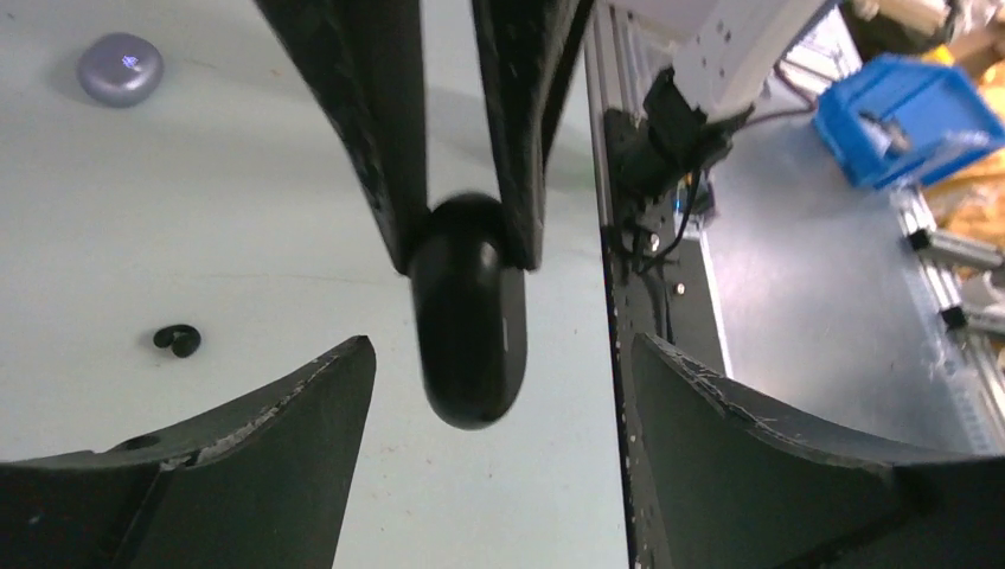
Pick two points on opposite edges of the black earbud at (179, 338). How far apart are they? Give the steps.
Actual size ~ 2.6 cm
Opposite edges: (161, 329), (198, 348)
Size in the image = sqrt((198 - 161)**2 + (348 - 329)**2) = 42 px
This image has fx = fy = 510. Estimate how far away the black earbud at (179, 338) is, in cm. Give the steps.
Depth = focal length * actual size / size in the image = 510 * 2.6 / 42 = 31.6 cm
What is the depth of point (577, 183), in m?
0.540
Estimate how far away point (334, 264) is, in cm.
40.3
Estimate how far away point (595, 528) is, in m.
0.385
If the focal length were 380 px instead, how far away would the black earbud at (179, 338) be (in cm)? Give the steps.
Depth = focal length * actual size / size in the image = 380 * 2.6 / 42 = 23.5 cm
